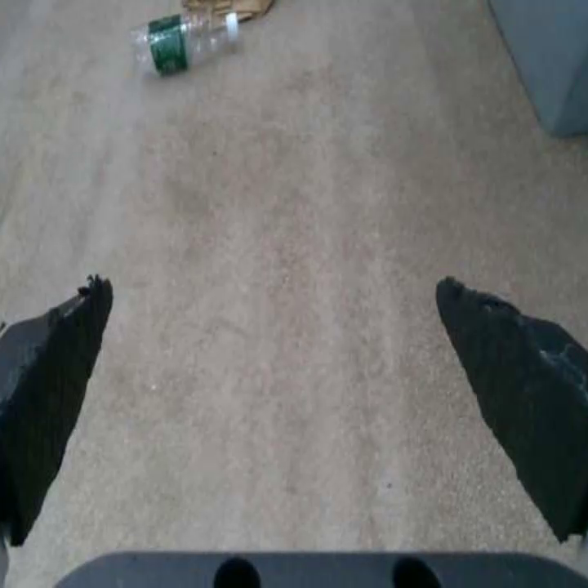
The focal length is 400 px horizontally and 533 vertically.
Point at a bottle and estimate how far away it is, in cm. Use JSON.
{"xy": [172, 43], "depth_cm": 63.4}
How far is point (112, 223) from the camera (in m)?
0.538
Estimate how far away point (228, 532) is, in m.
0.342
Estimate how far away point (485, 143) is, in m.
0.481
